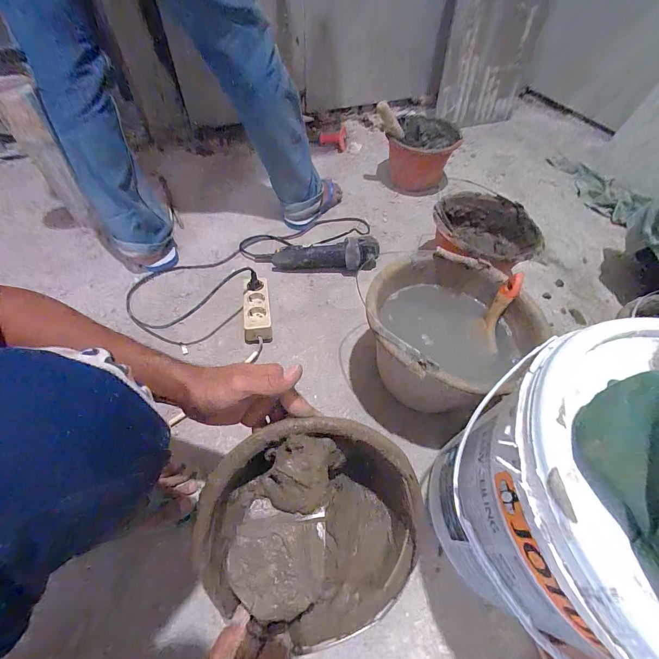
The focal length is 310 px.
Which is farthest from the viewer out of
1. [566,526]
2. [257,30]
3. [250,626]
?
[257,30]

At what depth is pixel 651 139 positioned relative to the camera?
45.18 inches

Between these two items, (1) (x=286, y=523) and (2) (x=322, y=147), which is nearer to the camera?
(1) (x=286, y=523)

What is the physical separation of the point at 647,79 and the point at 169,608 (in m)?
2.29

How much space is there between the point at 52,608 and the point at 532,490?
60.2cm

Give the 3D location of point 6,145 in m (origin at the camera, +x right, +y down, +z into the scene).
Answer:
(-1.073, -0.611, 1.031)

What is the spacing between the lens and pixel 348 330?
2.320ft

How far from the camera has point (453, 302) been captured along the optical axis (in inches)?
22.99

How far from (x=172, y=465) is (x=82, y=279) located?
59.9 centimetres

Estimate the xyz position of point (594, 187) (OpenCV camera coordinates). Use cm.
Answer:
(98.2, -52.7, 115.1)

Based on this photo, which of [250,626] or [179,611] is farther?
[179,611]

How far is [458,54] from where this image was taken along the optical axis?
1195mm

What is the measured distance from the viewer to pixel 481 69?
4.100 ft

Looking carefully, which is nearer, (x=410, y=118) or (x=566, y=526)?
(x=566, y=526)

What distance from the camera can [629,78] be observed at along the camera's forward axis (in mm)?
1323

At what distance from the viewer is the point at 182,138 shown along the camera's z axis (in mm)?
1204

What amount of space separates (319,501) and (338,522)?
3.51 inches

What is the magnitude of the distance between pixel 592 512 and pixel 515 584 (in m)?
0.16

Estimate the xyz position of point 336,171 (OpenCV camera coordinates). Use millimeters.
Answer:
(23, -540, 1062)

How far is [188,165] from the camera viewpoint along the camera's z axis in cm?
119.8

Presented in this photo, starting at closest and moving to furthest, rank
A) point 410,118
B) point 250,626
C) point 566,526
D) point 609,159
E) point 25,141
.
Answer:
point 566,526 < point 250,626 < point 25,141 < point 410,118 < point 609,159

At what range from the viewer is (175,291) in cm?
73.6

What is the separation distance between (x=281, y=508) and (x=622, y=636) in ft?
0.86
